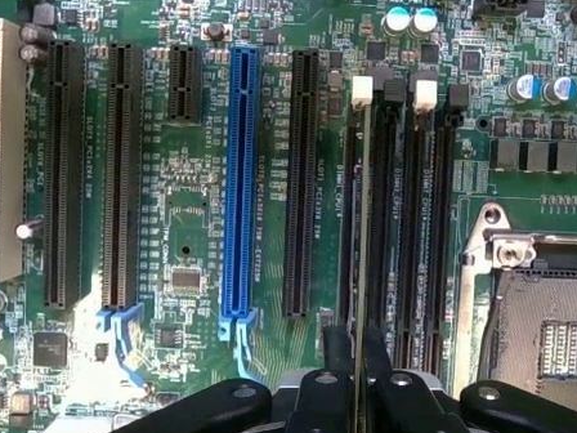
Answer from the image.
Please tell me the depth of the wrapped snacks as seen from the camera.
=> I don't see the wrapped snacks anywhere in the frame.
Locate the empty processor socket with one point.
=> (564, 325)
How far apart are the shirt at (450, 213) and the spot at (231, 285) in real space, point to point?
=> I can't see the shirt here.
